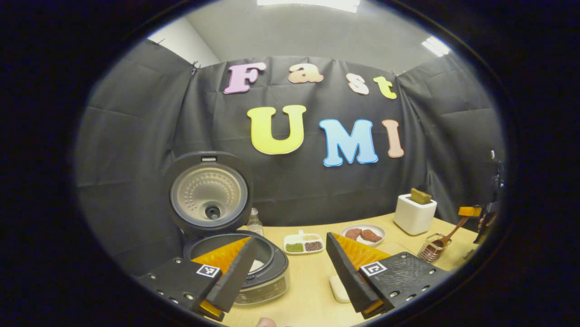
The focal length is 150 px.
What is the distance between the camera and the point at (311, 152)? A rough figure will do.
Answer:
The depth is 89 centimeters.
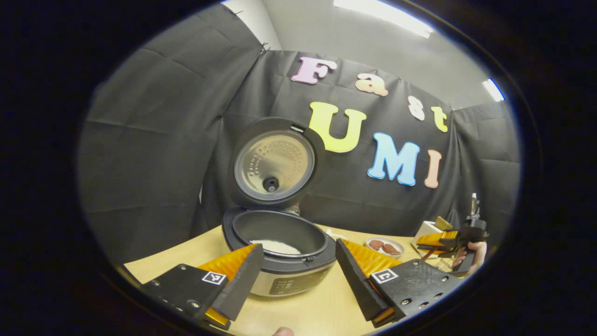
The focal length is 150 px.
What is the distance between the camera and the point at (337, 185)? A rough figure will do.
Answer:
The depth is 89 centimeters.
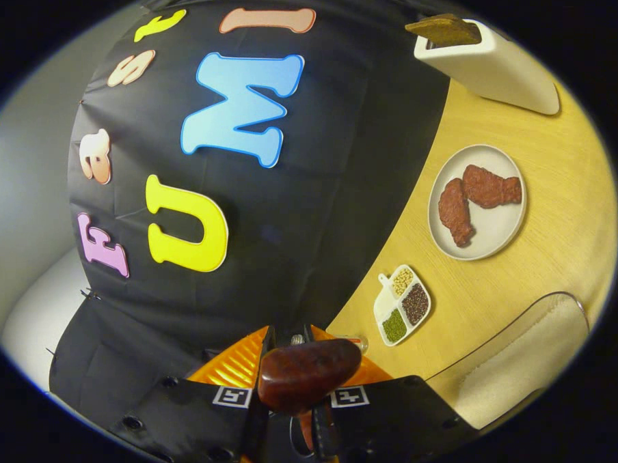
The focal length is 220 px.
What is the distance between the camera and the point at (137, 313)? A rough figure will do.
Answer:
The depth is 70 centimeters.
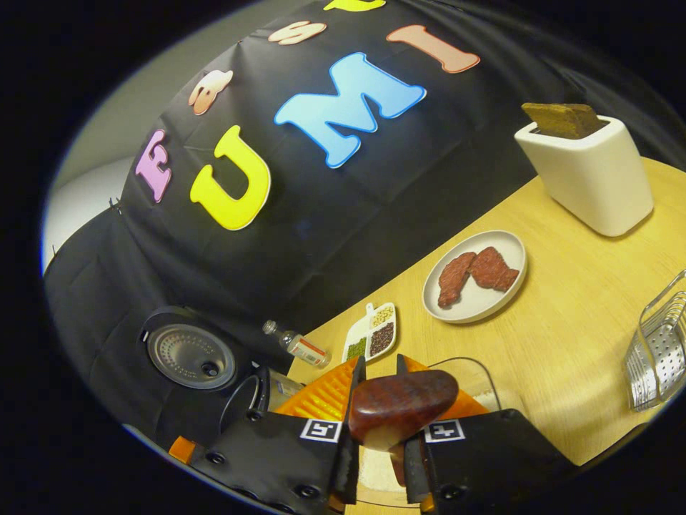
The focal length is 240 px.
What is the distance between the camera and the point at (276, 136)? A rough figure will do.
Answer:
The depth is 55 centimeters.
